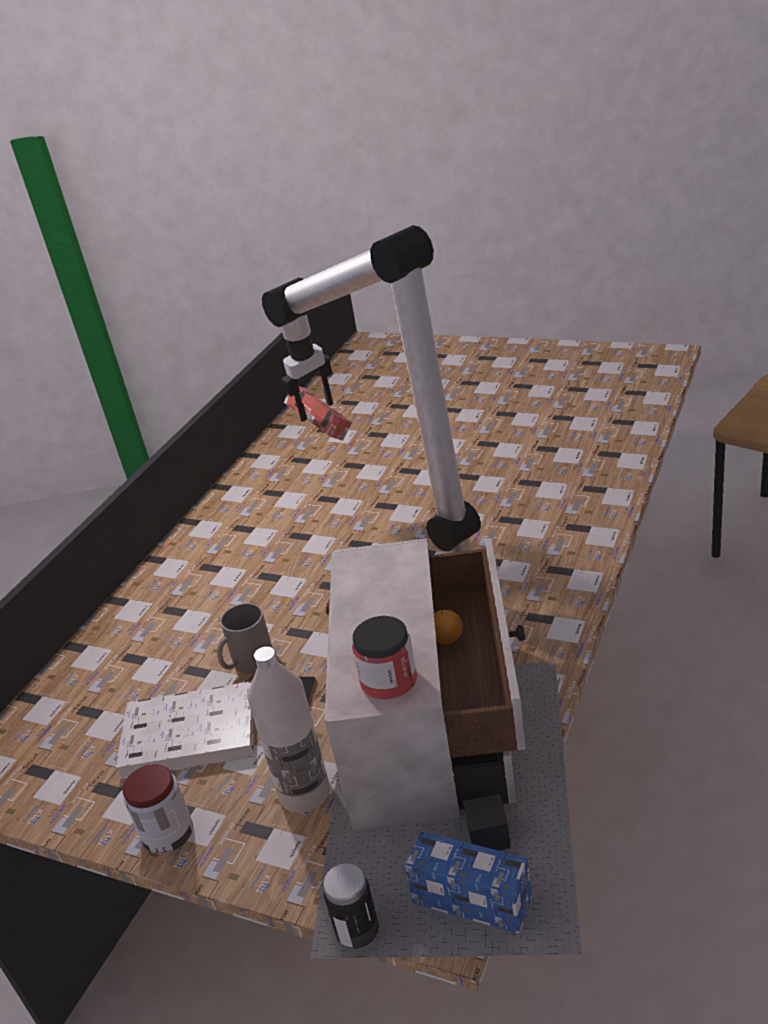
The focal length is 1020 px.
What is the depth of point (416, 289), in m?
1.660
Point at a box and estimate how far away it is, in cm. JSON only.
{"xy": [469, 881], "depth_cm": 140.6}
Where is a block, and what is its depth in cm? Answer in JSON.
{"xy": [487, 822], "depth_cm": 152.3}
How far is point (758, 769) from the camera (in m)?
2.539
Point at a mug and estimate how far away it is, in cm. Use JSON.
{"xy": [244, 638], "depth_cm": 191.2}
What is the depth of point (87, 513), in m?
4.038
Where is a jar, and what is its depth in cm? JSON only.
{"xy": [384, 657], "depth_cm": 145.4}
